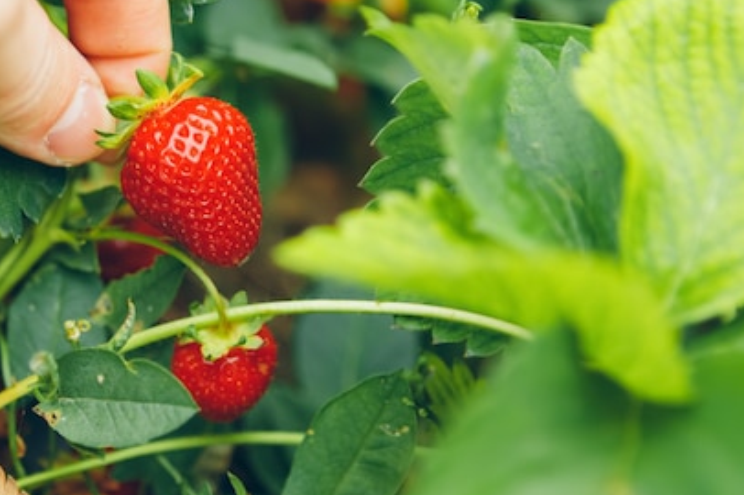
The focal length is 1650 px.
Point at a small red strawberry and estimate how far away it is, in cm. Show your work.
Location: (191, 169)
Endpoints: (142, 74), (239, 263)
Apparent span = √((239 - 142)² + (263 - 74)²) = 212 px
Actual span ≈ 3.7 cm
Depth = focal length · actual span / apparent span = 1650 · 3.7 / 212 = 28.8 cm
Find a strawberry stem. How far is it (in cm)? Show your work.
Location: (321, 307)
Endpoints: (127, 340), (530, 332)
Apparent span = √((530 - 127)² + (340 - 332)²) = 403 px
Actual span ≈ 7.1 cm
Depth = focal length · actual span / apparent span = 1650 · 7.1 / 403 = 29.1 cm
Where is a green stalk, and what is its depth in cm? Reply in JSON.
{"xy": [65, 472], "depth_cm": 30.1}
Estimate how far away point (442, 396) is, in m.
0.31
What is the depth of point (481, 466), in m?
0.21
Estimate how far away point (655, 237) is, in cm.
23.7
